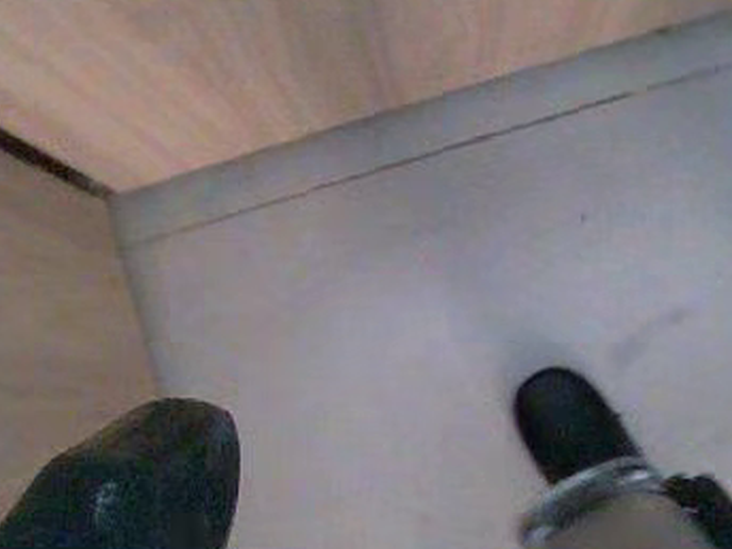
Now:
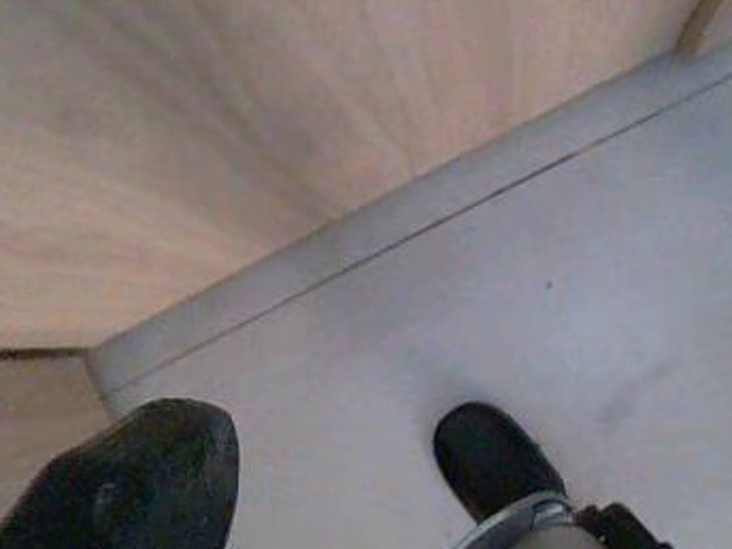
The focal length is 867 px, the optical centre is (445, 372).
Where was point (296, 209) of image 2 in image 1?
[368, 76]
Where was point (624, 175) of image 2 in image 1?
[674, 126]
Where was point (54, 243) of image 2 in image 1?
[159, 10]
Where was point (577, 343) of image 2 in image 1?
[602, 279]
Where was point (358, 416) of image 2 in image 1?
[375, 312]
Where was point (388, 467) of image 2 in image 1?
[396, 368]
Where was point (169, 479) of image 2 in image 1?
on the gripper
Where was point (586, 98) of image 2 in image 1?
[650, 46]
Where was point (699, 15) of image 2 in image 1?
out of view
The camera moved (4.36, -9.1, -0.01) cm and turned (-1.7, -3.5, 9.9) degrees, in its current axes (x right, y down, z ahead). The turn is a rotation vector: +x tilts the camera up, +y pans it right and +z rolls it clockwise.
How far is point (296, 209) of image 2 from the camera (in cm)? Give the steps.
Same point in image 1: (368, 76)
Lens distortion: small
Without the rotation = (368, 76) rotated by (1.7, 3.5, -9.9) degrees = (368, 62)
Parallax in y = 62 − 209 = -147 px
Pixels from centre = 62 − 372 = -310 px
Depth = (focal length × move down − pixels from centre × move ahead) / parallax = (867 × (-9.1) − (-310) × (-0.01)) / (-147) = (-7889.7 − 3.1) / (-147) = -7892.8 / (-147) = 53.7 cm
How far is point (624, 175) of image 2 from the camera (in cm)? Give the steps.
Same point in image 1: (674, 126)
Lens distortion: small
Without the rotation = (674, 126) rotated by (1.7, 3.5, -9.9) degrees = (684, 52)
Parallax in y = 52 − 175 = -123 px
Pixels from centre = 52 − 372 = -320 px
Depth = (focal length × move down − pixels from centre × move ahead) / parallax = (867 × (-9.1) − (-320) × (-0.01)) / (-123) = (-7889.7 − 3.2) / (-123) = -7892.9 / (-123) = 64.2 cm
